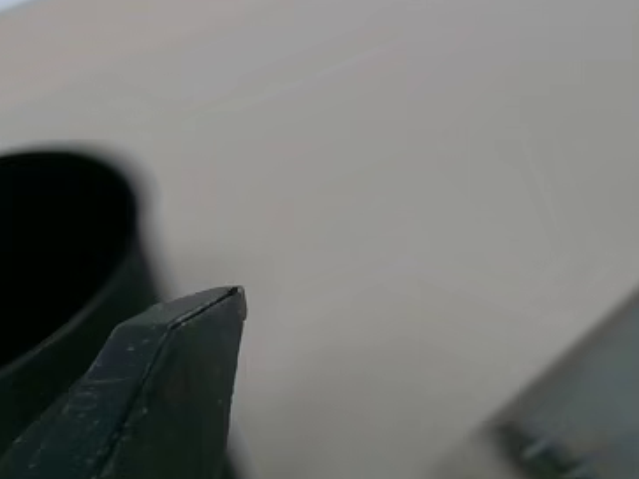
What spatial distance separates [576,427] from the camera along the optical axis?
193 millimetres

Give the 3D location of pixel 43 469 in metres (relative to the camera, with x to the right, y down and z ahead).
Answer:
(-0.024, 0.020, 0.064)

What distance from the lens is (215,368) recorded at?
0.094 m

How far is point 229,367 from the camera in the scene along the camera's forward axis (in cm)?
10.1

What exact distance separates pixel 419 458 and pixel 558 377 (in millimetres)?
53

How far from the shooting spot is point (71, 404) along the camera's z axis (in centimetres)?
7.1

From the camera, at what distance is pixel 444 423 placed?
233 mm

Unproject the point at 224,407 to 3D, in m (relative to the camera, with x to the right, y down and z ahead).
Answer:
(-0.013, 0.023, 0.097)

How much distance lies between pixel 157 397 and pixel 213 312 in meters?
0.022

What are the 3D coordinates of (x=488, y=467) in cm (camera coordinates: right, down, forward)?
(5.3, 7.2, 21.6)

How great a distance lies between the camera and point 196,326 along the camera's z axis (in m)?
0.086

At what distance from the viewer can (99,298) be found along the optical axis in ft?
0.489

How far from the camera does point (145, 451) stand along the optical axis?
7.0 cm

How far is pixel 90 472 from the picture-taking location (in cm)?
6.3
